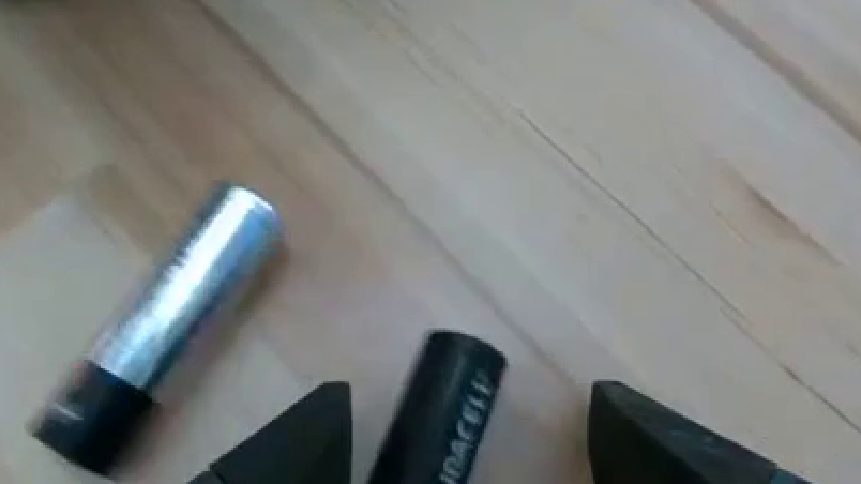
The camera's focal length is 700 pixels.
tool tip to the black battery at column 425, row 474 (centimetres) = 1.3
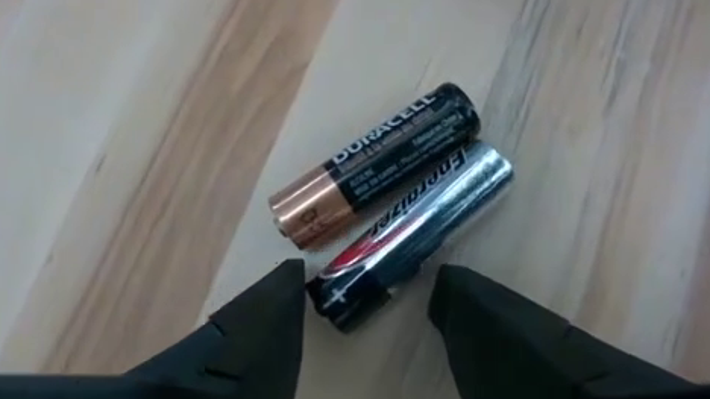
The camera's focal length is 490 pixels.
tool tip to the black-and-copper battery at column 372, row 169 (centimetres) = 2.7
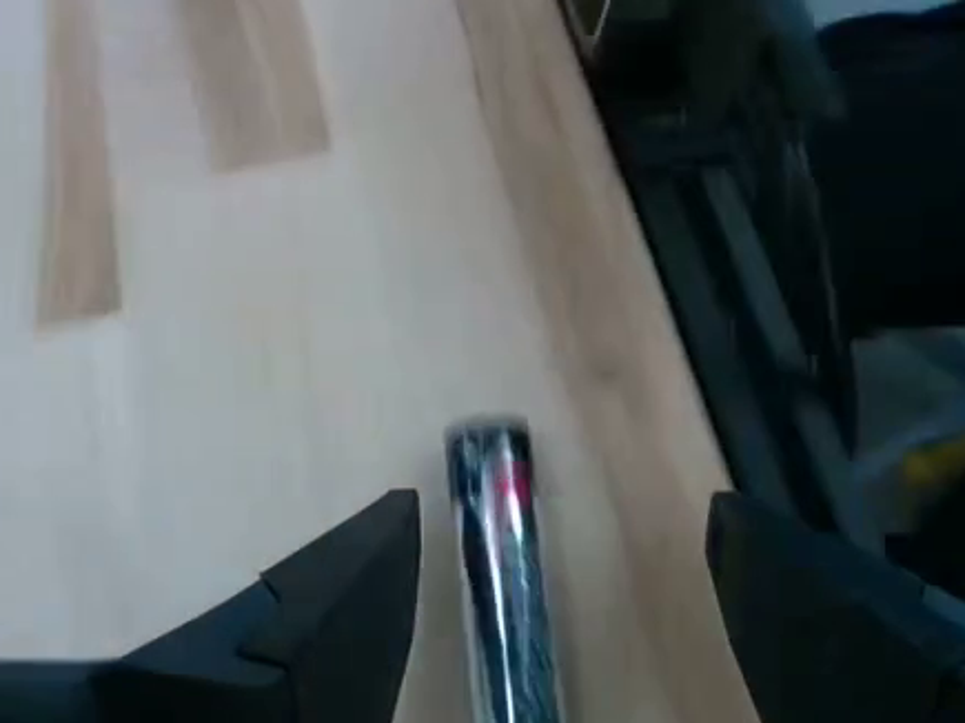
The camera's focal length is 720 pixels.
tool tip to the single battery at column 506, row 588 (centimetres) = 1.3
